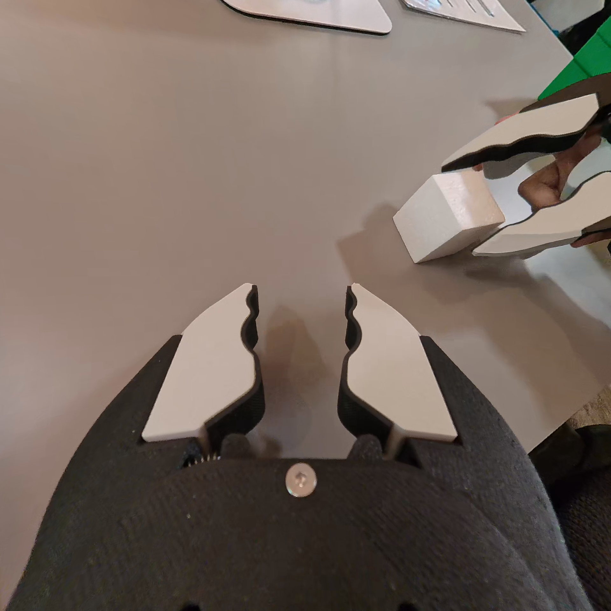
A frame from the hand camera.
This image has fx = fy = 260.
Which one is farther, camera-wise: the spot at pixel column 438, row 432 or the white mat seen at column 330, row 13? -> It's the white mat seen at column 330, row 13.
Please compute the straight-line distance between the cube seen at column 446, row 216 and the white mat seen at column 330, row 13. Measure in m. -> Somewhere around 0.32 m.
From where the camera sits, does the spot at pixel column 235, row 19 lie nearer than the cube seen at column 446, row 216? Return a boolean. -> False
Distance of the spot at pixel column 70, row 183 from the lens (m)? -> 0.16 m or so.
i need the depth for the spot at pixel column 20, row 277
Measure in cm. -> Its depth is about 14 cm.
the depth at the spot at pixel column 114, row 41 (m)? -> Its depth is about 0.21 m.
